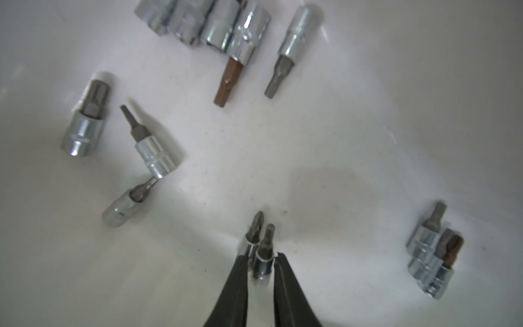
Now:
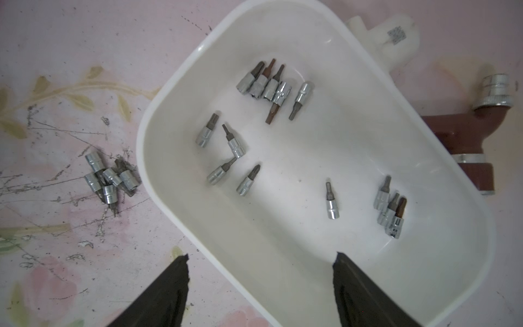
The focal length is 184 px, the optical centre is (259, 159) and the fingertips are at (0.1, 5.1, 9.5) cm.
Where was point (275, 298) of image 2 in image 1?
out of view
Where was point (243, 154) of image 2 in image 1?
[176, 168]
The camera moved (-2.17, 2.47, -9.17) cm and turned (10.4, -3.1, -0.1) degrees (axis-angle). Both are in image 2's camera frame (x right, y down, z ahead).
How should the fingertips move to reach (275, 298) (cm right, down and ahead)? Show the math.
Match in image 1: out of view, so can't triangulate
Depth ≈ 14.9 cm
Right of the camera ≈ 1.3 cm
Down from the camera ≈ 10.5 cm
From the fingertips = (right, down, depth) − fingertips = (1.3, 10.5, 14.9) − (0.1, 5.1, 9.5) = (1.2, 5.4, 5.4) cm
Between the fingers? no
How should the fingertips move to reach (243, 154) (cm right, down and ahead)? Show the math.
Match in image 1: (176, 168)
Lens distortion: small
Corrected for the turn = (176, 168) rotated by (-10.4, 3.1, 0.1) degrees = (186, 201)
Parallax in x = 186 − 243 = -57 px
Pixels from centre = 186 − 259 = -73 px
Depth = (focal length × move right − pixels from centre × move ahead) ÷ parallax = (184 × (-2.17) − (-73) × (-9.17)) ÷ (-57) = (-399.28 − 669.41) ÷ (-57) = -1068.69 ÷ (-57) = 18.7 cm
Right of the camera = (x − centre x) × depth ÷ focal length = (243 − 259) × 18.7 ÷ 184 = -1.6 cm
Down from the camera = (y − centre y) × depth ÷ focal length = (154 − 159) × 18.7 ÷ 184 = -0.5 cm
From the fingertips = (right, down, depth) − fingertips = (-1.6, -0.5, 18.7) − (0.1, 5.1, 9.5) = (-1.7, -5.6, 9.2) cm
Between the fingers? no
